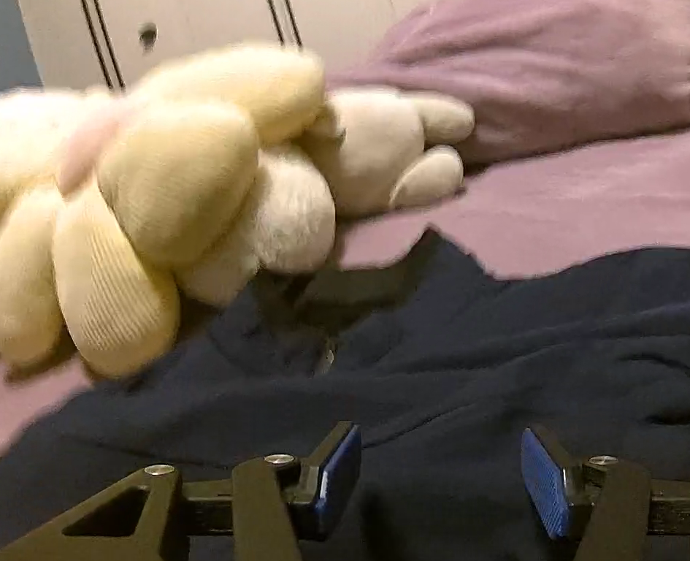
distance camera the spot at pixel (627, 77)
20.6 in
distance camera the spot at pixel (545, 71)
22.2 in
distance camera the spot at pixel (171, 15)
75.9 in
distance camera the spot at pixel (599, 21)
21.1 in
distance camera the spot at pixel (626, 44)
20.5 in
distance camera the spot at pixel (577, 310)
10.7 in
